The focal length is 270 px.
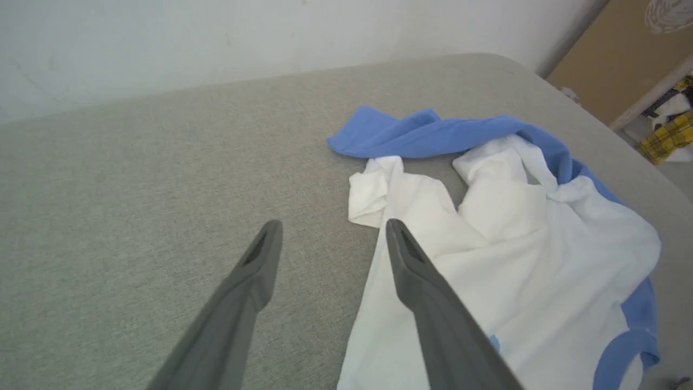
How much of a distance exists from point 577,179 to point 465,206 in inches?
5.44

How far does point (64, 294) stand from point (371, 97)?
1.125 feet

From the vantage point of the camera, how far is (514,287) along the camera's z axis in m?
0.19

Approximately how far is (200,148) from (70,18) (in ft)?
0.90

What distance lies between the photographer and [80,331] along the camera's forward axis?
154mm

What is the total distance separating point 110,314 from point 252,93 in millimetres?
258

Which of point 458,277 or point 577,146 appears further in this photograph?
point 577,146

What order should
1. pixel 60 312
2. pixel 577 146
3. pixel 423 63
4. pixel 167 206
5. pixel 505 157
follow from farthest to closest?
pixel 423 63
pixel 577 146
pixel 505 157
pixel 167 206
pixel 60 312

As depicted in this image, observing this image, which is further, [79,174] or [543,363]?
[79,174]

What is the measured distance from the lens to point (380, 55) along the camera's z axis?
0.58 m

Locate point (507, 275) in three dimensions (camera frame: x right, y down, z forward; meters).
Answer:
(0.122, 0.063, 0.196)

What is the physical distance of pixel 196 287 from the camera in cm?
17.8

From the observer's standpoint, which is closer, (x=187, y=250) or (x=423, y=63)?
(x=187, y=250)

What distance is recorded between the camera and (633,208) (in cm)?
30.3

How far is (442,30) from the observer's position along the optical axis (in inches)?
23.61

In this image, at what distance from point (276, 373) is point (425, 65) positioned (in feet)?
1.57

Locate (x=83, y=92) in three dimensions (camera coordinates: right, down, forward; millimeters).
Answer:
(-387, -147, 383)

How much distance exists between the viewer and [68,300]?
6.41 inches

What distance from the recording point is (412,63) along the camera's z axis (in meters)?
0.46

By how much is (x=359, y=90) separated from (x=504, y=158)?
0.20 meters

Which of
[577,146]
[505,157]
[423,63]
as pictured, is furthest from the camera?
[423,63]

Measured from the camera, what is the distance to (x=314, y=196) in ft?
0.77

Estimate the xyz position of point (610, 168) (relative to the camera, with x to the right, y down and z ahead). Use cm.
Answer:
(36.1, -3.0, 34.4)
